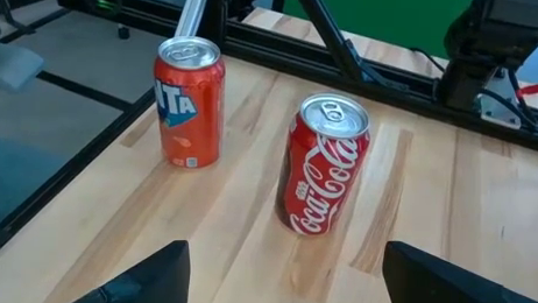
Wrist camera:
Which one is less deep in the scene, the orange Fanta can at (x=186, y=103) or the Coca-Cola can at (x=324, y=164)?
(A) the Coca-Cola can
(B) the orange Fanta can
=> A
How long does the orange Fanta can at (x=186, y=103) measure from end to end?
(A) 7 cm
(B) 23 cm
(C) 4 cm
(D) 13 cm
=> D
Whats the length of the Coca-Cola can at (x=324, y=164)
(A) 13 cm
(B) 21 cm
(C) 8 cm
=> A
